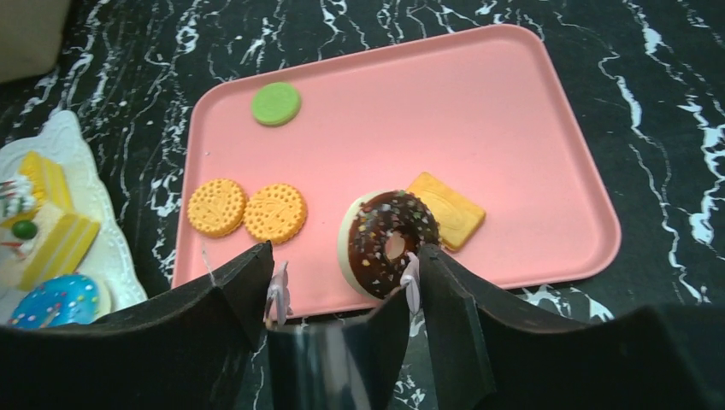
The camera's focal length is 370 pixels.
### Would the horizontal pixel coordinate of the centre be larger than that of the blue doughnut?
yes

### If I draw an arrow from the gripper to the blue doughnut, does it point right or left?
left

